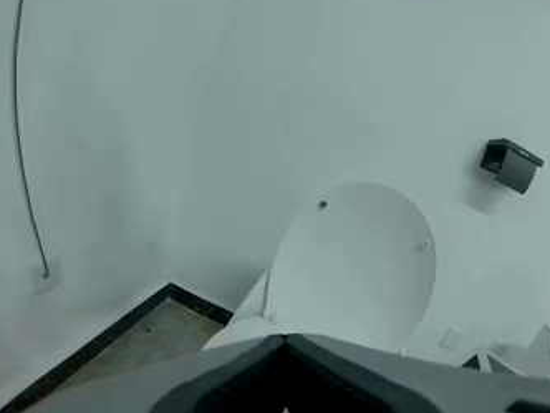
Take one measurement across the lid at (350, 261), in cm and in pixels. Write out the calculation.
Physical size ≈ 37.5 cm
Opposite edges: (280, 248), (435, 277)
Size in the image = √((435 - 280)² + (277 - 248)²) = 158 px
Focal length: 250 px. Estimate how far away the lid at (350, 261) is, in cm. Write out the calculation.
Depth = focal length × physical size / size in the image = 250 × 37.5 / 158 = 59.3 cm
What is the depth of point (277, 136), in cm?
88.5
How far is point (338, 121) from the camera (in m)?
0.82
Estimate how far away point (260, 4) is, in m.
0.79
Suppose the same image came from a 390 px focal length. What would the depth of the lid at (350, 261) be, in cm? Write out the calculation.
Depth = focal length × physical size / size in the image = 390 × 37.5 / 158 = 92.6 cm
